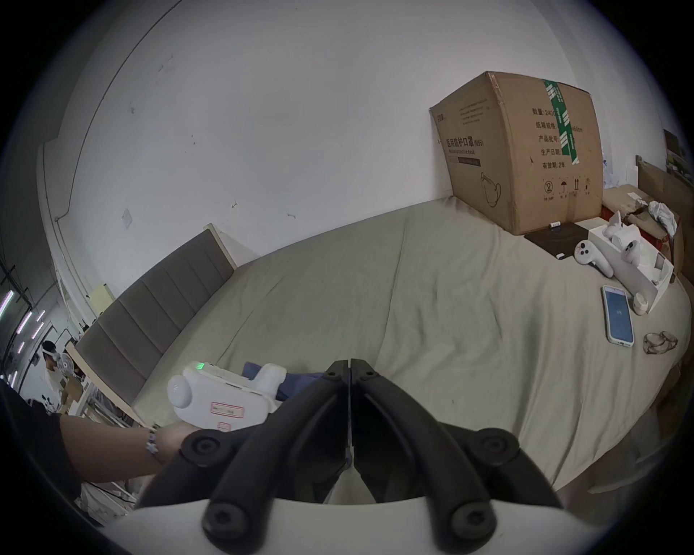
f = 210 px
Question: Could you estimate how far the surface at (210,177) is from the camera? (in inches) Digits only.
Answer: 41.1

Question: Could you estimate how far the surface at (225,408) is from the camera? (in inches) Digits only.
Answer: 6.9

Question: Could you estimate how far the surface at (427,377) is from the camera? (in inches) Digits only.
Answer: 11.4

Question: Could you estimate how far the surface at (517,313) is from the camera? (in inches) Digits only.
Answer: 11.8

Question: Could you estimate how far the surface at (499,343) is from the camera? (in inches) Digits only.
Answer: 10.9

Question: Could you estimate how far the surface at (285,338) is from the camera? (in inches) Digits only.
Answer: 19.5

